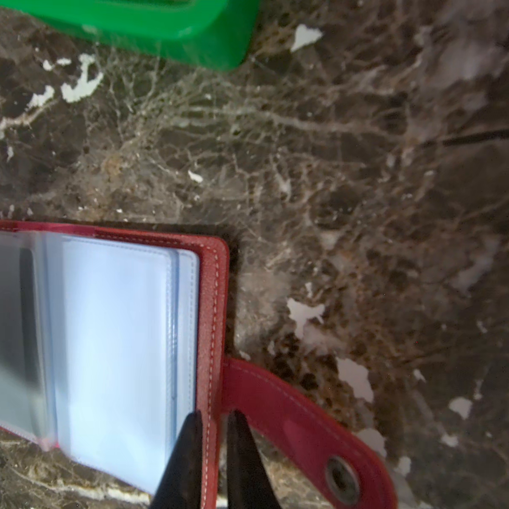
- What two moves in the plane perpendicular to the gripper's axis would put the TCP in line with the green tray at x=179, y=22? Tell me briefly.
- Move 0.2 in to the left and 4.0 in up.
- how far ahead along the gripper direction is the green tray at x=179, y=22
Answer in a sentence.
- For the fingertips to be even with the green tray at x=179, y=22, the arm must advance 0.4 in.
